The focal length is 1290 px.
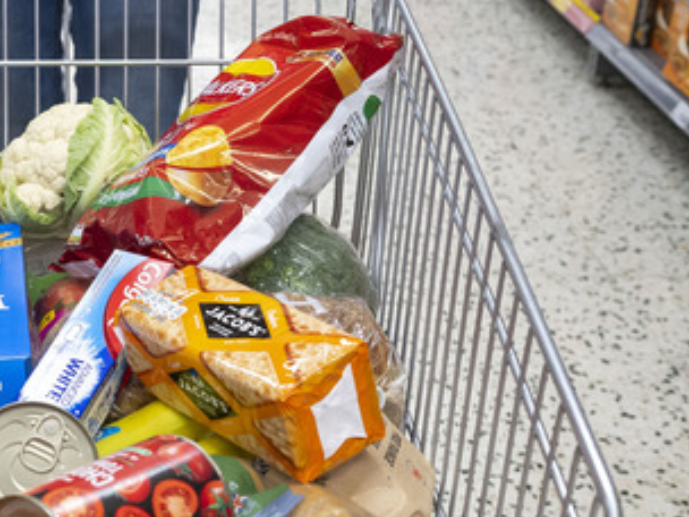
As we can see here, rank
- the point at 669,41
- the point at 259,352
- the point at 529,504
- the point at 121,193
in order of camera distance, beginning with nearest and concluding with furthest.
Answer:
the point at 259,352
the point at 121,193
the point at 529,504
the point at 669,41

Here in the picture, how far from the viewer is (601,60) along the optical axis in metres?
3.96

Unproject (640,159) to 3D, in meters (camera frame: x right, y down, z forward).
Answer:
(0.74, -0.25, 3.43)

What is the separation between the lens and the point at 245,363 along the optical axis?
1021mm

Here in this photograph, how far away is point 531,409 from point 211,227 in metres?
0.40

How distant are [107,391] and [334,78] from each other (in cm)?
41

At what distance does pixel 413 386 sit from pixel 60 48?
0.72 metres

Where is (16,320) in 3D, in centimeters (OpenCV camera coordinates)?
(-30, 6, 116)

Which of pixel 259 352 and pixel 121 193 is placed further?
pixel 121 193

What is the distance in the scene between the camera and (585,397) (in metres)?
2.39

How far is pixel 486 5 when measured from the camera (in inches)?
180

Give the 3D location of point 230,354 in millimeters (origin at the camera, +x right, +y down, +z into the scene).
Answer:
(-91, 76, 1027)

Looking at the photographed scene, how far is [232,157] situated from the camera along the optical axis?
1272 mm

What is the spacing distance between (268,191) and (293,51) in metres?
0.18

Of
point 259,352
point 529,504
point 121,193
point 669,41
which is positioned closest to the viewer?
point 259,352

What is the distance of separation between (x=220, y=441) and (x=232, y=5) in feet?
11.3

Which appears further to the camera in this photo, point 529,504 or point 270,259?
point 529,504

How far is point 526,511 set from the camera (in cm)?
204

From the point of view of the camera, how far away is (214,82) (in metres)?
1.38

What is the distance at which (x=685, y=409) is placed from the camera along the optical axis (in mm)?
2391

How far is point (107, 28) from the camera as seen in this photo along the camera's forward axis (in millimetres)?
1787

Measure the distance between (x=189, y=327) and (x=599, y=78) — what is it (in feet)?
10.1
